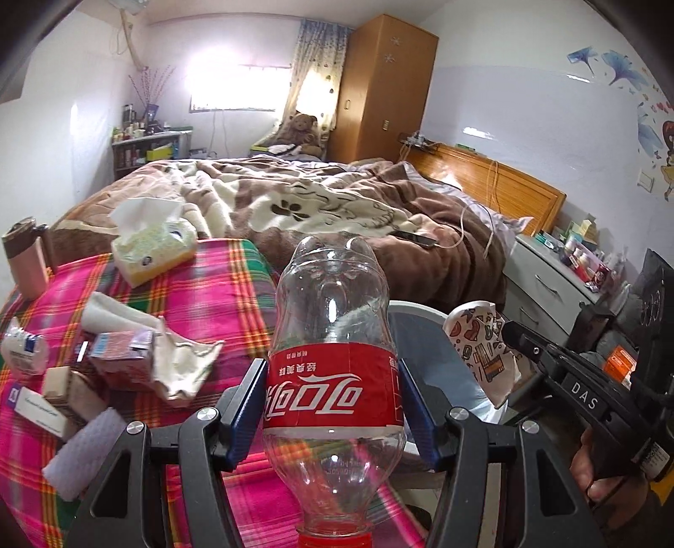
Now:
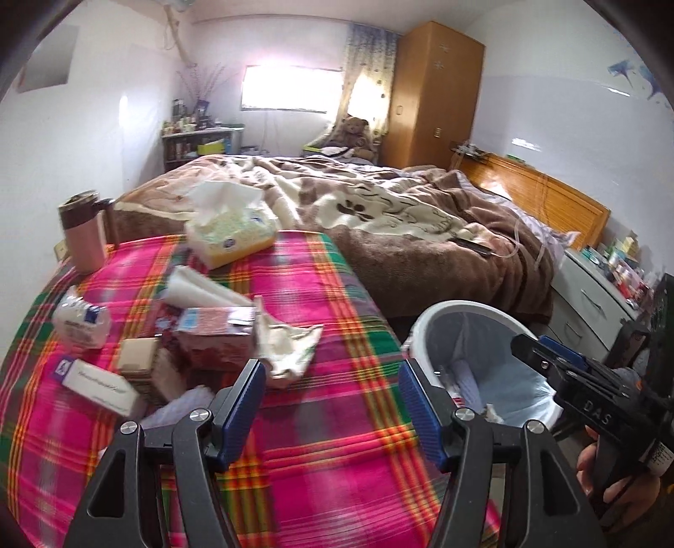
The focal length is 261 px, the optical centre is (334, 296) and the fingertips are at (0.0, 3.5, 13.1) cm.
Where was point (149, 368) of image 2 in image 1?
[65, 394]
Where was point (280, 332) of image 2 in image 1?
[184, 351]
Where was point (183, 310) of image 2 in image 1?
[97, 336]
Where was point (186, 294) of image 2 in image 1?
[98, 319]
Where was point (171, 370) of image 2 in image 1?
[90, 393]
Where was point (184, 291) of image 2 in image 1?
[96, 317]
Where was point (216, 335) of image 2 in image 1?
[120, 359]
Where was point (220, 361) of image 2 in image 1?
[131, 382]
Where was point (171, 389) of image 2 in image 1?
[92, 411]
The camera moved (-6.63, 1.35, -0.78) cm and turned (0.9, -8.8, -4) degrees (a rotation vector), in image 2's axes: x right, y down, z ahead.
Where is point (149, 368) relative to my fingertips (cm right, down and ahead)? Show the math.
Match in image 1: (65, 394)
Lens distortion: too large to triangulate
Estimated depth ≈ 14.1 cm
Right of the camera ≈ -12.7 cm
Down from the camera ≈ 5.0 cm
Offset = (right, down, depth) - fingertips = (-12.7, 5.0, 14.1) - (0.0, 3.5, 13.1) = (-12.7, 1.5, 1.0) cm
If I closed now, would that point be between the fingertips? no
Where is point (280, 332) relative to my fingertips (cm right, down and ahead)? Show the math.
Match in image 1: (184, 351)
Lens distortion: too large to triangulate
Estimated depth ≈ 26.1 cm
Right of the camera = (x - centre x) * depth / focal length = (280 - 334) * 26.1 / 261 = -5.4 cm
Down from the camera = (y - centre y) * depth / focal length = (332 - 296) * 26.1 / 261 = 3.6 cm
Offset = (right, down, depth) - fingertips = (-5.4, 3.6, 26.1) - (0.0, 3.5, 13.1) = (-5.4, 0.1, 13.0) cm
If I closed now, would that point be between the fingertips? no
